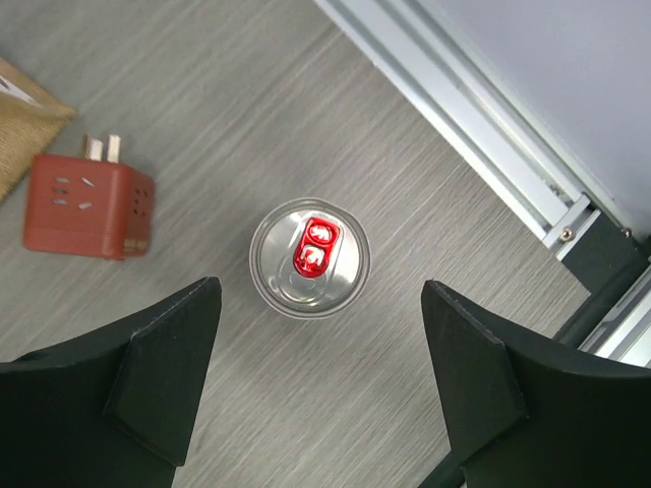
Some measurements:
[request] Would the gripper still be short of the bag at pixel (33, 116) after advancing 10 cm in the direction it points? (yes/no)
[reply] Yes.
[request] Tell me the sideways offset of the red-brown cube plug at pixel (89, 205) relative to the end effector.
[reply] 13.5 cm to the left.
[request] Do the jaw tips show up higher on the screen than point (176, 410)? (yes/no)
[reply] Yes.
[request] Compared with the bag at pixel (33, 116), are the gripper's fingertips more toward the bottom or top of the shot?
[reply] Bottom.
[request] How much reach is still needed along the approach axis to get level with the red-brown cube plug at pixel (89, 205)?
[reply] 8.1 cm.
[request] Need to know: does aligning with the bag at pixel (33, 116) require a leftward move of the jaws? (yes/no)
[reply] Yes.
